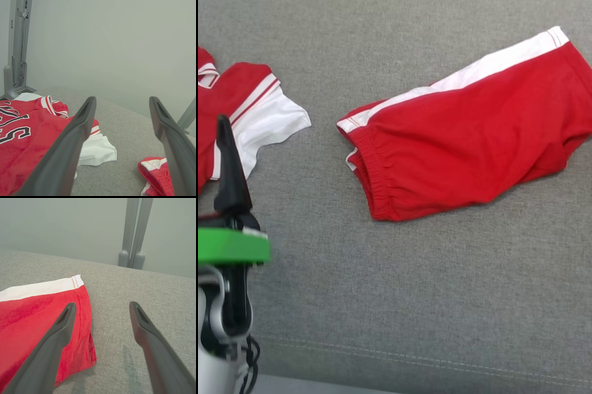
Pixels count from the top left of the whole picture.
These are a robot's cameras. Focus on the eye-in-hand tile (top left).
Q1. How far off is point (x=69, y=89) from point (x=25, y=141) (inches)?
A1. 11.4

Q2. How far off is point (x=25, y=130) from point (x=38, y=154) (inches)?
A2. 2.3

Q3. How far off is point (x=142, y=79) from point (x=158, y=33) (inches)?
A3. 9.2

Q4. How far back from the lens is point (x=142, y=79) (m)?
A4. 0.679

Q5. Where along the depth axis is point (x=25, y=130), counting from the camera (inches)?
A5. 9.5

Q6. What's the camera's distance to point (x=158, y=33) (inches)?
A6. 22.6

